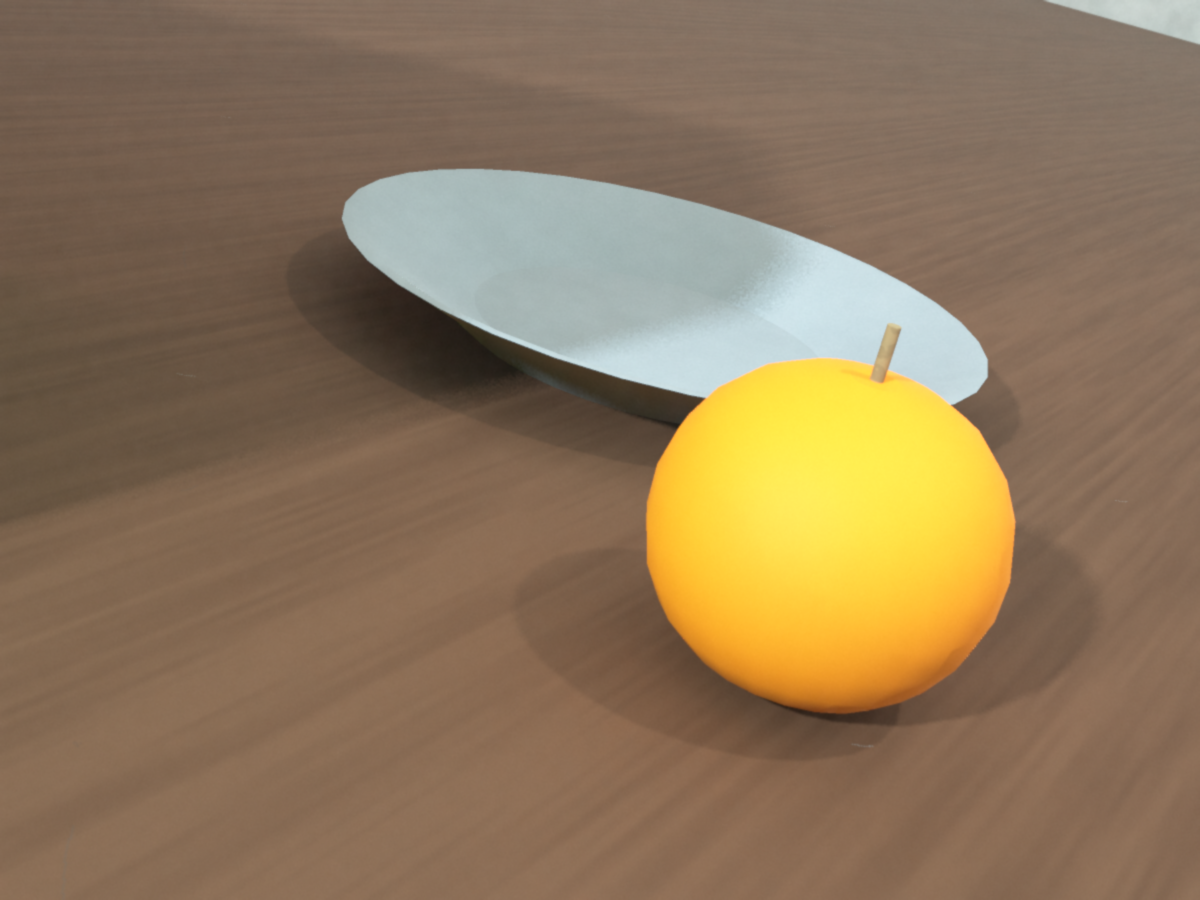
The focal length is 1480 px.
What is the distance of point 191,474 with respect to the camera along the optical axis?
0.295 m

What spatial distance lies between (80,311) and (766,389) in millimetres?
187

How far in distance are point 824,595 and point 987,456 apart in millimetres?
41

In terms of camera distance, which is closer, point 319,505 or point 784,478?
point 784,478

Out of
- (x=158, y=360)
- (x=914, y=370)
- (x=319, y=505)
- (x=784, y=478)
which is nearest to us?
(x=784, y=478)

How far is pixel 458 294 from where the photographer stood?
1.353 ft

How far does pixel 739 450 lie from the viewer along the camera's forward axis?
0.244m

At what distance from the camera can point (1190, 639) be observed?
0.333m

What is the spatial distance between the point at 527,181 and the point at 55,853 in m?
0.328

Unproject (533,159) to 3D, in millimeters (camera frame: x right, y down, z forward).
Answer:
(-27, -119, 606)

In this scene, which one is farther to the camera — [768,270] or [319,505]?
[768,270]

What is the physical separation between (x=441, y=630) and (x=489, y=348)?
0.137 metres

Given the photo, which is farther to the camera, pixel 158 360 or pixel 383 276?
pixel 383 276

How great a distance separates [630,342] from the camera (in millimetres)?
416

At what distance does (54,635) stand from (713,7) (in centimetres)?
111.1

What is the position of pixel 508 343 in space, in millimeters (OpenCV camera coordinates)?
(-22, -25, 349)

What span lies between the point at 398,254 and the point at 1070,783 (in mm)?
226

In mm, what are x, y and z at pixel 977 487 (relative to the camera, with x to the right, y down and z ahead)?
(62, 6, 244)

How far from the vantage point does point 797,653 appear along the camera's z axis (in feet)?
0.791

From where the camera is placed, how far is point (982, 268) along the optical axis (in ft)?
2.011

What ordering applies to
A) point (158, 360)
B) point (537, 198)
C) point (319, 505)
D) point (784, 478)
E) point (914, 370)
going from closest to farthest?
point (784, 478), point (319, 505), point (158, 360), point (914, 370), point (537, 198)

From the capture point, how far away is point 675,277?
47.9cm

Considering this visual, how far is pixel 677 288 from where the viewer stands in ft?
1.553
